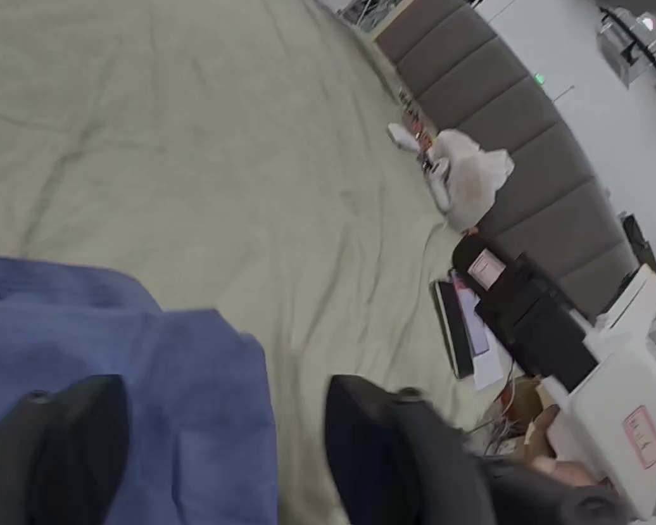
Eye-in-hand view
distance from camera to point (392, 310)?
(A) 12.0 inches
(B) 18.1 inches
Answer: (B)
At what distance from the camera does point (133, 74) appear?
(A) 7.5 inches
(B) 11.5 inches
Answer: (B)
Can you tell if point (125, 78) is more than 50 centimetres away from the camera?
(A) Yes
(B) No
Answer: (B)
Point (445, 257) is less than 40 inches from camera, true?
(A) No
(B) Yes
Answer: (B)
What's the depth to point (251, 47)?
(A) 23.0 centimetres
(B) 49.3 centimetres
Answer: (B)
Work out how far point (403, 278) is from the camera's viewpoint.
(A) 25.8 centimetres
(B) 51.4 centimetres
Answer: (B)
